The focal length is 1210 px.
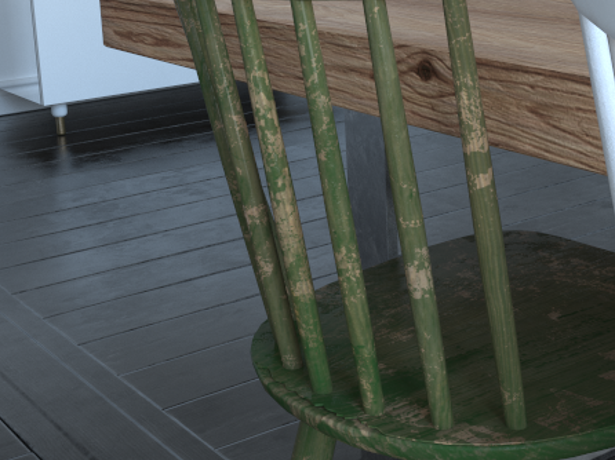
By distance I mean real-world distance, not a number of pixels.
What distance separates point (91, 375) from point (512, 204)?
1222 millimetres

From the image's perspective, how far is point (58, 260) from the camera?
9.04 feet

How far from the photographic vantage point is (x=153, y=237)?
288 cm

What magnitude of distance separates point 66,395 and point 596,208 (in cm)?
139

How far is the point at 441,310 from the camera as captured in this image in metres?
1.12

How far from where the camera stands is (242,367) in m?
2.14

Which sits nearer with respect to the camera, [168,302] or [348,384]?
[348,384]

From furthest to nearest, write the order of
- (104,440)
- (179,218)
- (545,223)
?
(179,218)
(545,223)
(104,440)

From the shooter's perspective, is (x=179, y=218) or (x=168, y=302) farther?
(x=179, y=218)

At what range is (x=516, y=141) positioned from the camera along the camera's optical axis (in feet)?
2.64

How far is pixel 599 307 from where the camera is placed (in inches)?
43.4

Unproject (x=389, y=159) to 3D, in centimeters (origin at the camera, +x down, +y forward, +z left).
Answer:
(-5, 81, -5)

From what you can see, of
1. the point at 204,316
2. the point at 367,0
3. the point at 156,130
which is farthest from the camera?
the point at 156,130

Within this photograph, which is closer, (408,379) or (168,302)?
(408,379)

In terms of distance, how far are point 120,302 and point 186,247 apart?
0.34 m

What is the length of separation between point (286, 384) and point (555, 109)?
348 mm

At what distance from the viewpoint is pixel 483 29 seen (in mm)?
944

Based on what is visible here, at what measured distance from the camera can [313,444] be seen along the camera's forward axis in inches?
44.8

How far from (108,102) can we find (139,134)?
59cm

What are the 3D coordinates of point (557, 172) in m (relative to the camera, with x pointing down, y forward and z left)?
(-0.15, 3.20, -0.67)

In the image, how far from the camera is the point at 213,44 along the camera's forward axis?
922 millimetres

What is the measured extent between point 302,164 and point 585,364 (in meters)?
2.49

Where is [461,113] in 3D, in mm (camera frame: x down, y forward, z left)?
(-74, 762, -97)
